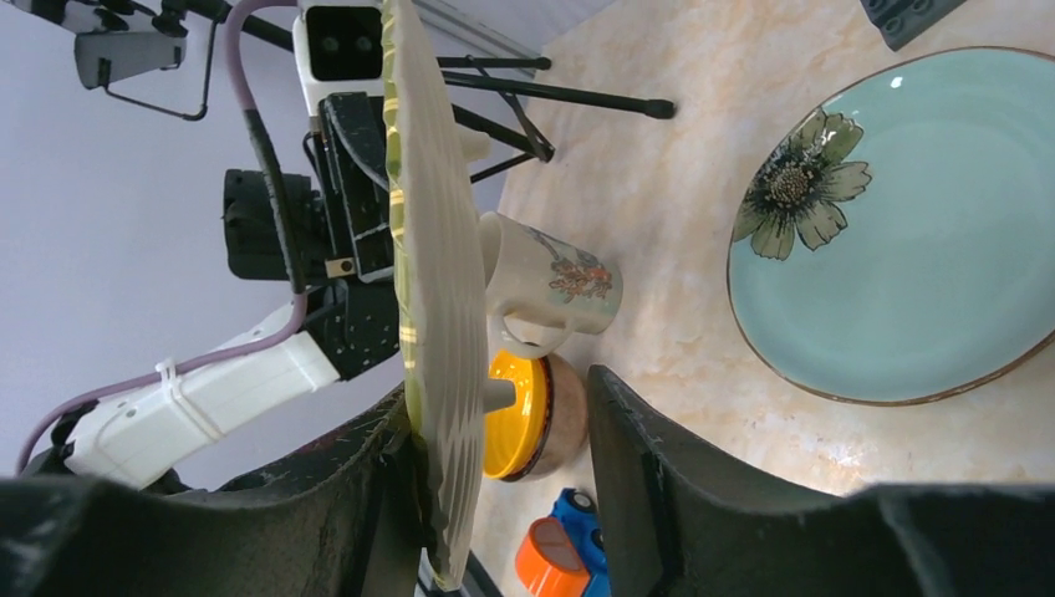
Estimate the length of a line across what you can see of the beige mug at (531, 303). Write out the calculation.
Physical span ≈ 11.1 cm
Opposite edges: (510, 351), (560, 240)
Span in pixels = √((560 - 510)² + (351 - 240)²) = 122 px
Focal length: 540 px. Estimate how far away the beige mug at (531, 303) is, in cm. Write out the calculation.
Depth = focal length · physical span / span in pixels = 540 · 11.1 / 122 = 49.1 cm
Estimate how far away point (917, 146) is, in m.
0.307
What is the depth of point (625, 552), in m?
0.091
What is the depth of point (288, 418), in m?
0.781
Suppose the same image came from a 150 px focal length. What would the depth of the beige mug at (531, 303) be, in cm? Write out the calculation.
Depth = focal length · physical span / span in pixels = 150 · 11.1 / 122 = 13.6 cm
